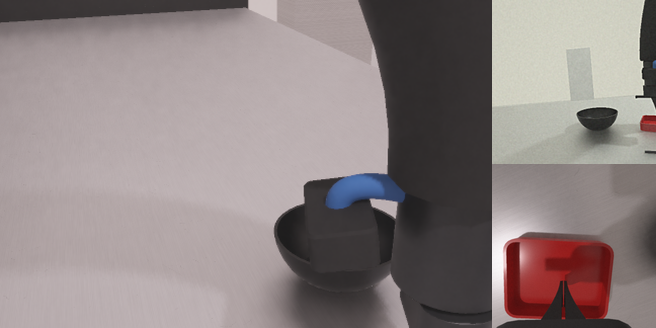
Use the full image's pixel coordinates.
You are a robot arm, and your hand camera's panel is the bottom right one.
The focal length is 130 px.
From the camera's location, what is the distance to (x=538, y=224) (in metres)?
0.134

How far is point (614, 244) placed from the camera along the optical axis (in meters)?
0.142

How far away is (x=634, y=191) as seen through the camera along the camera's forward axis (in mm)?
135

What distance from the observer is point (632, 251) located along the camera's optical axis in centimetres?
14.5

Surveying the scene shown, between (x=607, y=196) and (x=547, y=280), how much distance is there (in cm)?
10.9

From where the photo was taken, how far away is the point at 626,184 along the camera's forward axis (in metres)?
0.134

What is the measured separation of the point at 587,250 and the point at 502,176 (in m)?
0.114

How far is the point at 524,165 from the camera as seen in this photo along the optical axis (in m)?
0.124

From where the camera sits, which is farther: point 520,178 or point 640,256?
point 640,256

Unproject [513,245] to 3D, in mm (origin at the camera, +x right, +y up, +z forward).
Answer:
(-63, 1, 129)

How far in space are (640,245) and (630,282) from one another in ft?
0.142

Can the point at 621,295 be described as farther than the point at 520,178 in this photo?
Yes

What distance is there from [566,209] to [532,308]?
114 millimetres

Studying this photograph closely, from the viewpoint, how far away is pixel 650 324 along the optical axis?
16.1cm

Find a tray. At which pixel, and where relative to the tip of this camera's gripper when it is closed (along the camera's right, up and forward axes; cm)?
[553, 265], offset (-1.1, 2.0, 0.5)

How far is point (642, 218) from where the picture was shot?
0.140 m

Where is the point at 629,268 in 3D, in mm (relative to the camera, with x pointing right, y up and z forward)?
(62, -25, 148)
